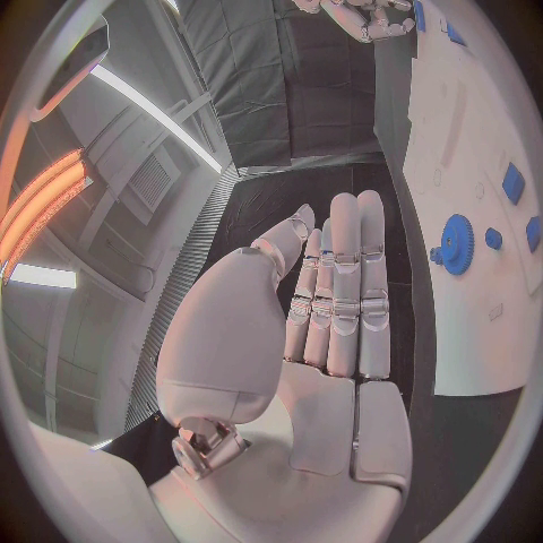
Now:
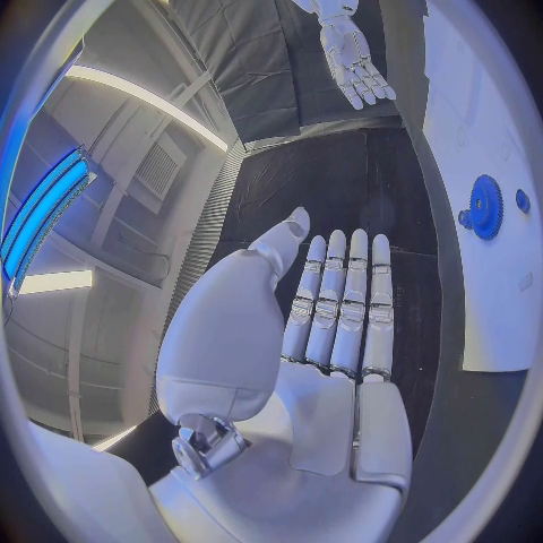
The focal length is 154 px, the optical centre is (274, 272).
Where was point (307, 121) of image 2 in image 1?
[298, 154]
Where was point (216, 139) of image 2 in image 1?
[211, 160]
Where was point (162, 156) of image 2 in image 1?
[157, 168]
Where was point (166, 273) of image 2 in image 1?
[151, 286]
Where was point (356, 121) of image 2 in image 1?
[344, 156]
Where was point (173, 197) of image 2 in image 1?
[164, 211]
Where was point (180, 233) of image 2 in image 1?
[168, 248]
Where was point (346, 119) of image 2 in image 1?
[335, 154]
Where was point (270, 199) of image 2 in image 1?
[259, 225]
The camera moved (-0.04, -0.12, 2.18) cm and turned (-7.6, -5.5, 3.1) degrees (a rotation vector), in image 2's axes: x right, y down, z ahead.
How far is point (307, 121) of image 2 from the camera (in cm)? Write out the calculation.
In image 1: (298, 154)
Lens distortion: too large to triangulate
Depth: about 104.8 cm
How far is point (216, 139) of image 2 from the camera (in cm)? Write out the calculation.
In image 1: (211, 160)
Lens distortion: too large to triangulate
Depth: about 151.2 cm
